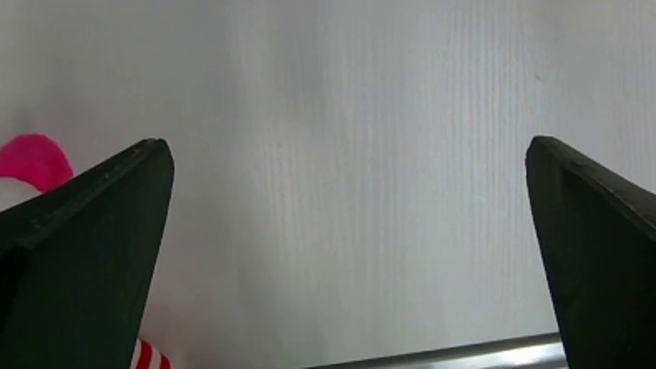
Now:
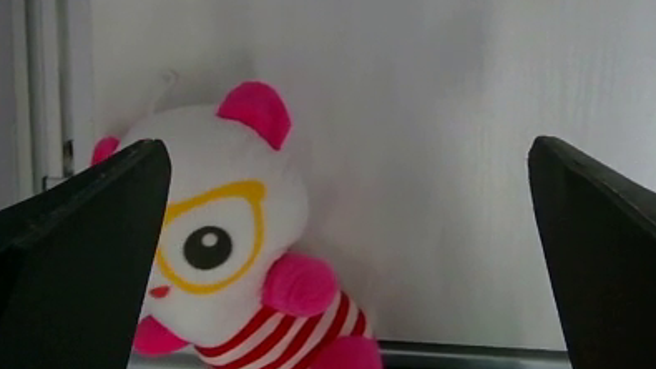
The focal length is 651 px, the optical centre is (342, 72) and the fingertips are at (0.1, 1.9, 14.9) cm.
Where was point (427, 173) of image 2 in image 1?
[222, 210]
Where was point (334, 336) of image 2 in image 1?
out of view
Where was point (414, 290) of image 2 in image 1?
[218, 327]
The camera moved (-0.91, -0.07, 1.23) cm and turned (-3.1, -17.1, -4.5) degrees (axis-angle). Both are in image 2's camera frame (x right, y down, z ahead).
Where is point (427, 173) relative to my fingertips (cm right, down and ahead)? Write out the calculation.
Same point in image 1: (222, 210)
Lens distortion: small
With the camera's turn undone = (222, 210) rotated by (3.1, 17.1, 4.5) degrees = (409, 170)
Parallax in x = 409 - 427 = -18 px
Pixels from centre = 409 - 342 = 67 px
Depth = (focal length * move right - pixels from centre * move ahead) / parallax = (651 * (-0.91) - 67 * 1.23) / (-18) = (-592.41 - 82.41) / (-18) = -674.82 / (-18) = 37.5 cm
Right of the camera = (x - centre x) * depth / focal length = (427 - 342) * 37.5 / 651 = 4.9 cm
Down from the camera = (y - centre y) * depth / focal length = (173 - 72) * 37.5 / 651 = 5.8 cm
From the fingertips = (right, down, depth) - fingertips = (4.9, 5.8, 37.5) - (0.1, 1.9, 14.9) = (4.8, 3.9, 22.6) cm
Would the fingertips close on that exact spot? no
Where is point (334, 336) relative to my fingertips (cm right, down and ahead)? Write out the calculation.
Same point in image 1: out of view, so can't triangulate
Estimated depth ~ 32.1 cm
Right of the camera = (x - centre x) * depth / focal length = (334 - 342) * 32.1 / 651 = -0.4 cm
Down from the camera = (y - centre y) * depth / focal length = (336 - 72) * 32.1 / 651 = 13.0 cm
From the fingertips = (right, down, depth) - fingertips = (-0.4, 13.0, 32.1) - (0.1, 1.9, 14.9) = (-0.5, 11.1, 17.2) cm
Would the fingertips close on that exact spot? no
